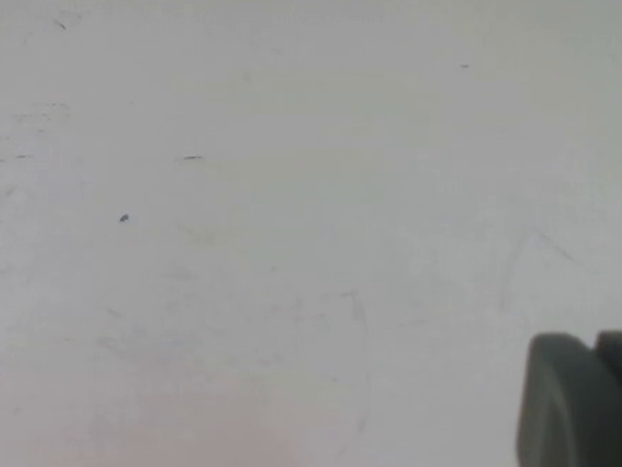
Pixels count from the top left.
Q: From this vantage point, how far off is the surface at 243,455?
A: About 27.0 centimetres from the camera.
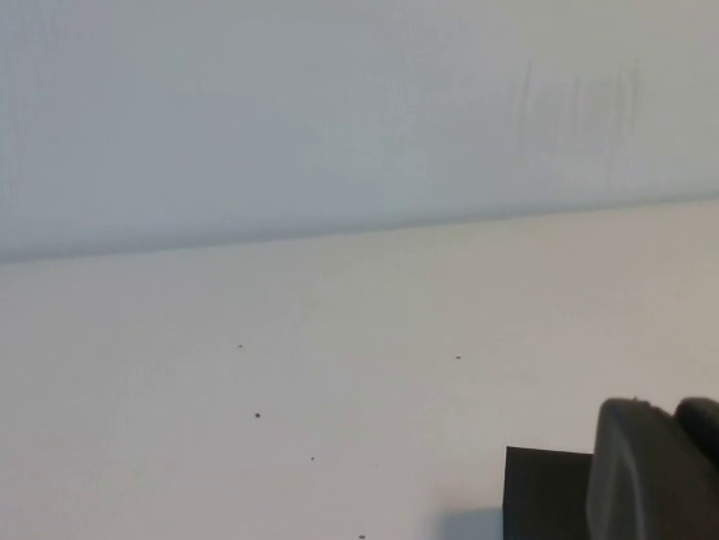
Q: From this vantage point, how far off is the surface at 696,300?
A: About 61.7 centimetres from the camera.
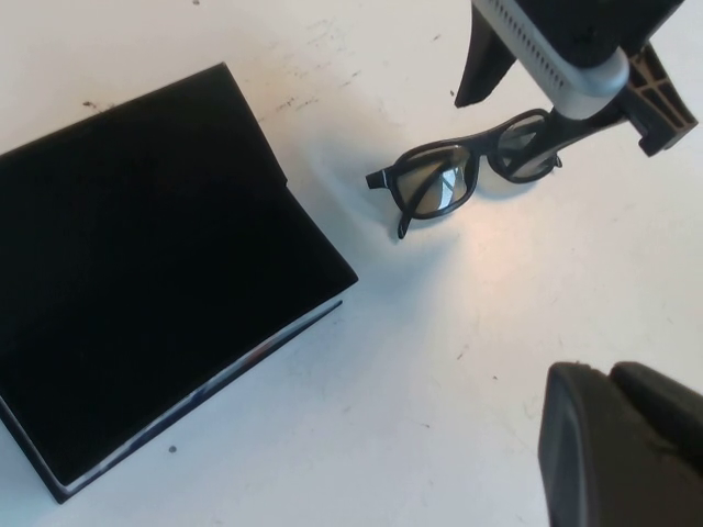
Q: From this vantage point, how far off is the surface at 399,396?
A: About 35.5 centimetres from the camera.
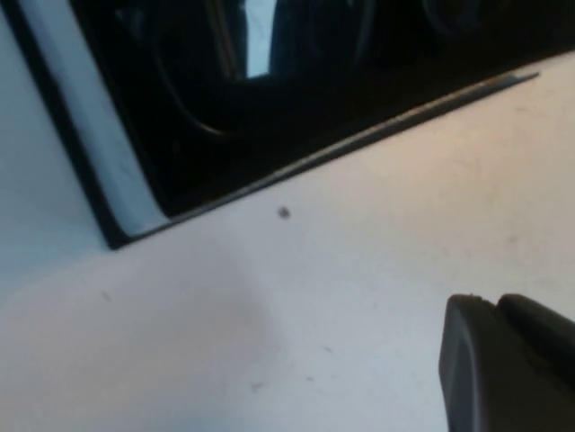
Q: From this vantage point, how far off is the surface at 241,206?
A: About 14.3 centimetres from the camera.
